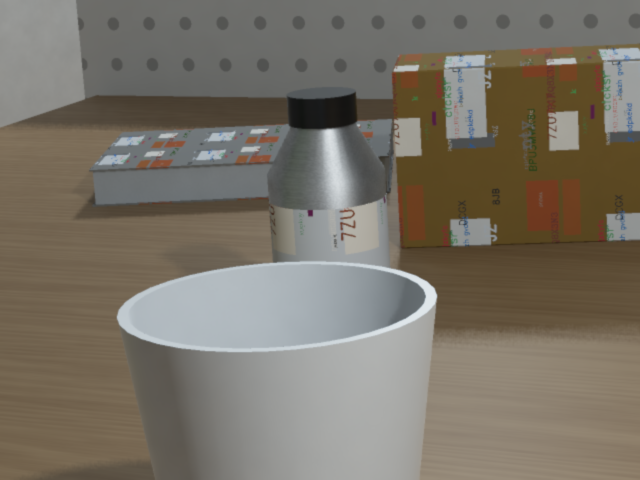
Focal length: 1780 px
**Question:** The spot at (206, 130) is how far from the camera? Answer in a sentence.
**Answer:** I'd say 119.9 cm.

**Question:** Find the depth of the book seen at (205, 163). Tell me briefly.
**Answer:** Around 108.9 cm.

**Question:** distance from camera to the spot at (163, 158)? Tell me briefly.
**Answer:** 111.2 cm.

